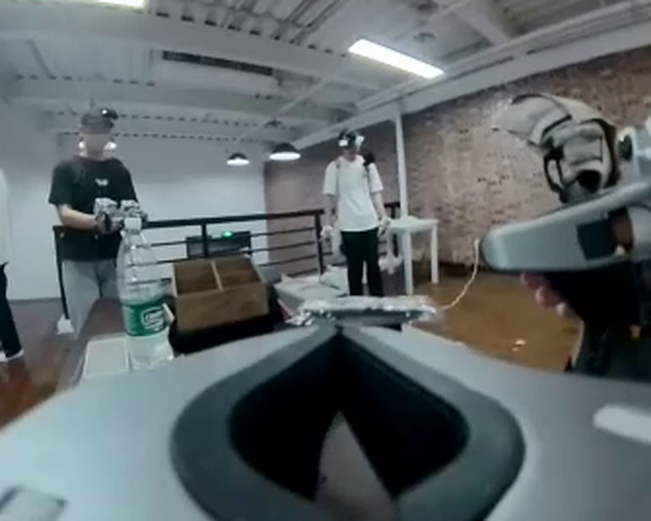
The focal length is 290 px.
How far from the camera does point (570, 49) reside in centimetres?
201.5

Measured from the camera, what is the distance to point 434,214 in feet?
13.474

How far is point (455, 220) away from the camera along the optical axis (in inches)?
151.48

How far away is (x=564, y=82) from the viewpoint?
222.9 cm

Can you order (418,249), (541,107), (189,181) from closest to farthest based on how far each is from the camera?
1. (541,107)
2. (418,249)
3. (189,181)

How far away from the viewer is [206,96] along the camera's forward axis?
155.80 inches

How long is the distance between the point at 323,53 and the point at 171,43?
72.27 inches

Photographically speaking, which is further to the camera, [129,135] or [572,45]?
[129,135]

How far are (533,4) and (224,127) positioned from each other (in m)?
5.519

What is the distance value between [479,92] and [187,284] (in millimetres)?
4001

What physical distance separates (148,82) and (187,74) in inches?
50.11

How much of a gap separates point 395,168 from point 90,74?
4.851 m

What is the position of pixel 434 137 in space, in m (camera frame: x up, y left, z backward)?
(1.743, -1.596, -3.780)

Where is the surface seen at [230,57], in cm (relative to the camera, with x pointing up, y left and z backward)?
(210.2, 104.6, -250.6)

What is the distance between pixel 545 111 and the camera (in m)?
0.516

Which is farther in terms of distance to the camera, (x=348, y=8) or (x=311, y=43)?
(x=311, y=43)

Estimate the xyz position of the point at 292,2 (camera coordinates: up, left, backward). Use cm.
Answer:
(236.9, 33.4, -202.7)

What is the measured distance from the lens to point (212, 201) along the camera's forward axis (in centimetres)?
582.8

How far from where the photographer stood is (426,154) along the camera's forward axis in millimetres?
3969

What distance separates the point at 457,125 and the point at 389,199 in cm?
165.5

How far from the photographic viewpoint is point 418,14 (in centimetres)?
222.5

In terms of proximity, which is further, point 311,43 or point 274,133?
point 274,133

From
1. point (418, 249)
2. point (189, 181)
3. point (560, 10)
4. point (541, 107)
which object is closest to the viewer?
point (541, 107)
